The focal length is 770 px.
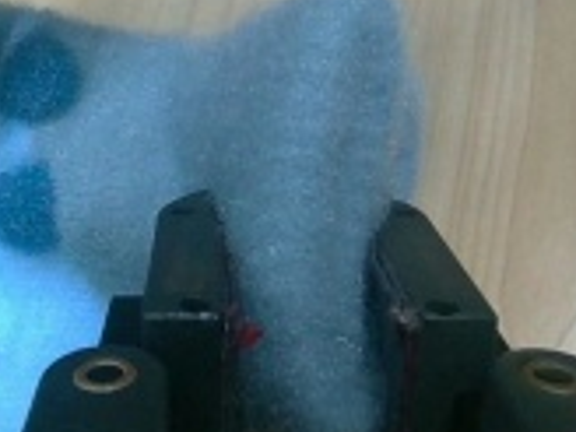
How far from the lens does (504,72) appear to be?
238mm

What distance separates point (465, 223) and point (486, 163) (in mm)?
20

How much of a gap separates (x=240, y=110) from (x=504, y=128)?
156 mm

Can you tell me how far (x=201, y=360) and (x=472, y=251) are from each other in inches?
6.37

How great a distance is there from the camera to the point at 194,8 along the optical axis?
276 millimetres

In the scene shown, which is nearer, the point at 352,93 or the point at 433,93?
the point at 352,93

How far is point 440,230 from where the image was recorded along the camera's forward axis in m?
0.223

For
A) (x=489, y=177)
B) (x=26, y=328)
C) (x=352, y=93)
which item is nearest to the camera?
(x=352, y=93)

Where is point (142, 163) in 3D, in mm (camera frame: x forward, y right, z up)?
(97, -19, 7)

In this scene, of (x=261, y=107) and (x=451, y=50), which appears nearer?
(x=261, y=107)

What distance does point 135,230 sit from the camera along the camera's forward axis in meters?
0.097

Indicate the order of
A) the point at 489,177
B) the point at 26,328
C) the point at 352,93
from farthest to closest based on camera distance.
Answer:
the point at 489,177
the point at 26,328
the point at 352,93

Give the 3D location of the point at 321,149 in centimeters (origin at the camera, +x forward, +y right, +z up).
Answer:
(8.6, 0.3, 0.7)

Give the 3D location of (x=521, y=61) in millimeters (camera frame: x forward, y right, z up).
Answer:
(238, 69, 46)

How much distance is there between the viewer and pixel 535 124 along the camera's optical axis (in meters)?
0.229

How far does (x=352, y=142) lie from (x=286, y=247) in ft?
0.049

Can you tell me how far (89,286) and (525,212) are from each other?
0.147 metres

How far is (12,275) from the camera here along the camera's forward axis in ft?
0.378

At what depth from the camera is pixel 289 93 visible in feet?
0.287

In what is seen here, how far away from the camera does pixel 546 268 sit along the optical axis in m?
0.212

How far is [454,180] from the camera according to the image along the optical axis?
228 millimetres

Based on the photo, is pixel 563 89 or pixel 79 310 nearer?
pixel 79 310
